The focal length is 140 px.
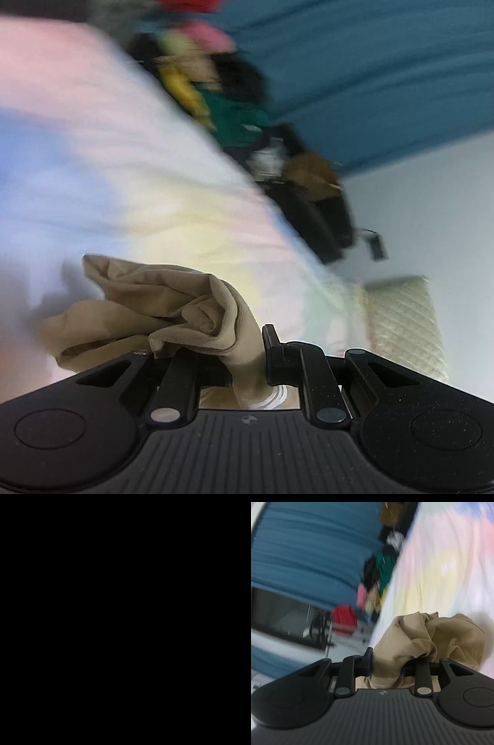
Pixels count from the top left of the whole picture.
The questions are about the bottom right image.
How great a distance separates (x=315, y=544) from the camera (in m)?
1.322

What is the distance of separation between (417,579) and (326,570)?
4.170 ft

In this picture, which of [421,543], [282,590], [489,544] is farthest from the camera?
[282,590]

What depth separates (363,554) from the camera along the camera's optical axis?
4.835 ft

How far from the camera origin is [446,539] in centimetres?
34.4

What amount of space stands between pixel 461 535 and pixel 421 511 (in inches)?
14.30

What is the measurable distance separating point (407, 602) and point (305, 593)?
136.5 cm

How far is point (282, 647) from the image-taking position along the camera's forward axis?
1.797 m

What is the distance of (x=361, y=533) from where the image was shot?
4.528ft

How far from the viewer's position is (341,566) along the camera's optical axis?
4.832ft

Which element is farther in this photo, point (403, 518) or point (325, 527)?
point (325, 527)

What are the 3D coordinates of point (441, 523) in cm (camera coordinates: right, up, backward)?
(24.1, 36.4, -35.6)

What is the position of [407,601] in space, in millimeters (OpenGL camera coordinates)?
(133, 85, -520)

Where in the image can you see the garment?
(428, 640)

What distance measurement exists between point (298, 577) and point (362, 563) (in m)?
0.778

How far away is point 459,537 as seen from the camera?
0.295 metres

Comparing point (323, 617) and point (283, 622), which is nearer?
point (323, 617)

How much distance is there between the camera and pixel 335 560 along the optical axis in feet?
4.720
